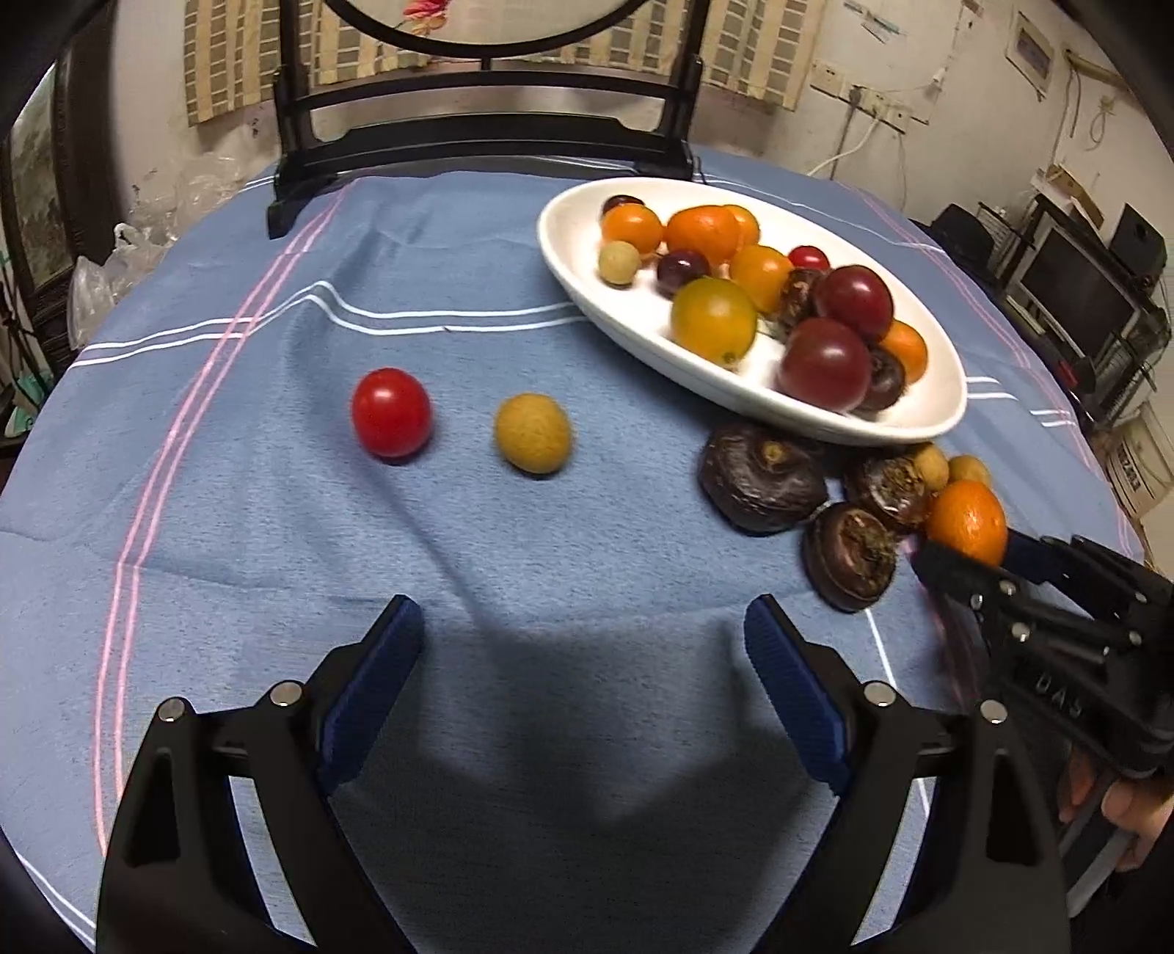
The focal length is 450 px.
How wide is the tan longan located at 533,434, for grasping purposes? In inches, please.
~1 in

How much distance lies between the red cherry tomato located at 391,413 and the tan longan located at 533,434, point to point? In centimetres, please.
~5 cm

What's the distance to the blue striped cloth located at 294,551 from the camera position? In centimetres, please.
~12 cm

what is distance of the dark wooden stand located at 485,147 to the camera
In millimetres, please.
~302 mm

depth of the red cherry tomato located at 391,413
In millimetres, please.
~134 mm

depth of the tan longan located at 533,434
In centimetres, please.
~14 cm

